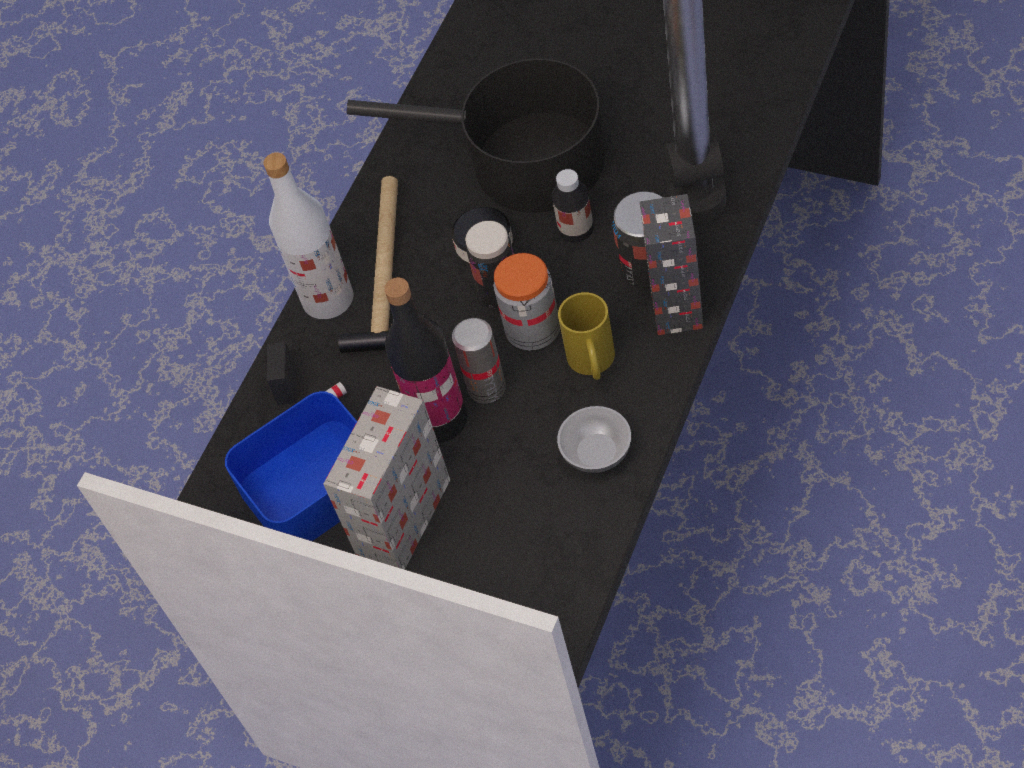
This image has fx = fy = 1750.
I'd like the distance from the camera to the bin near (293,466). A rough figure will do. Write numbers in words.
eight feet

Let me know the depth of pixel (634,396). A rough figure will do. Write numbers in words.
eight feet

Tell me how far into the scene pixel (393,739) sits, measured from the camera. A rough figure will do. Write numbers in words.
eight feet

